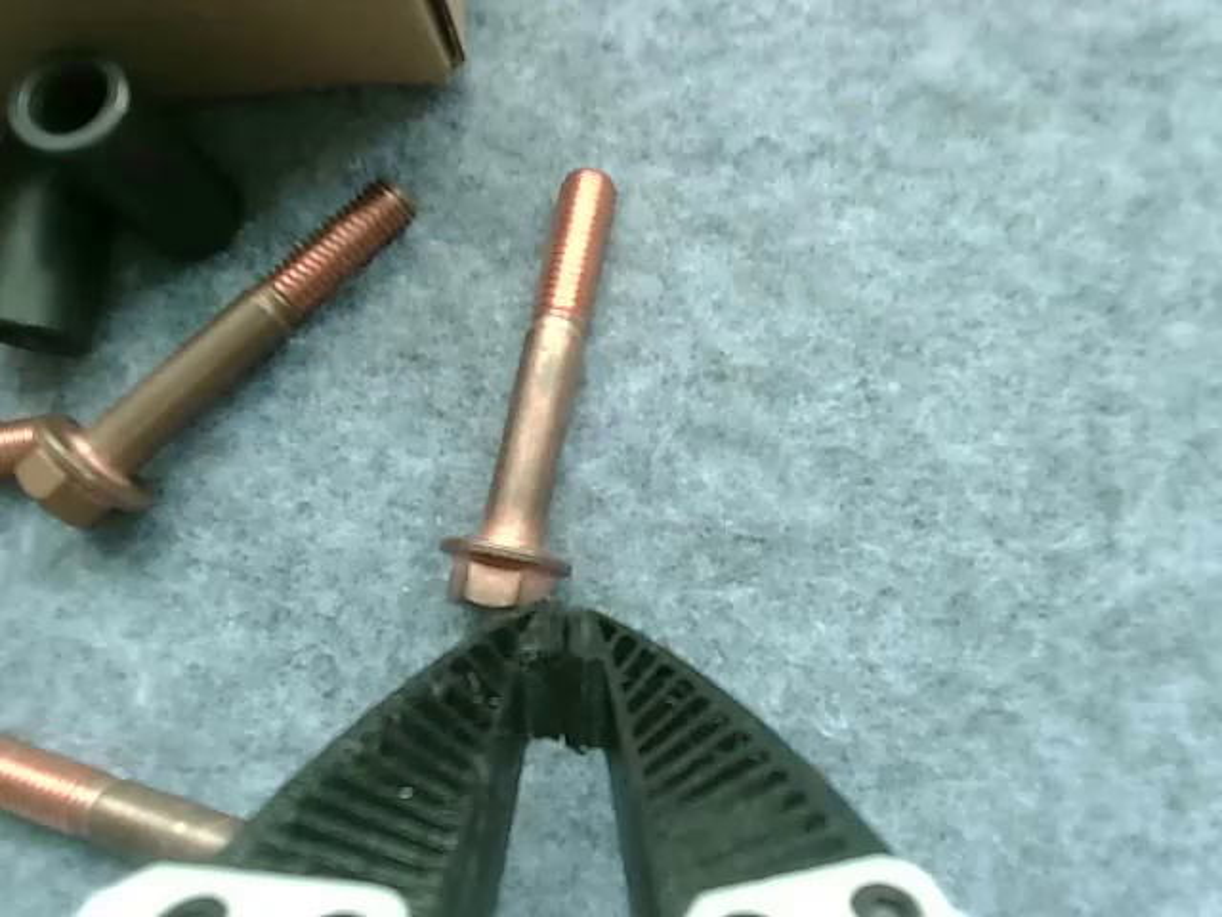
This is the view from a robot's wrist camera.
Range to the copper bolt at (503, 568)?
Close to 125mm.
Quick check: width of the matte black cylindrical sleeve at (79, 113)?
Maybe 16mm.
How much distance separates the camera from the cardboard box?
Looks like 138mm.
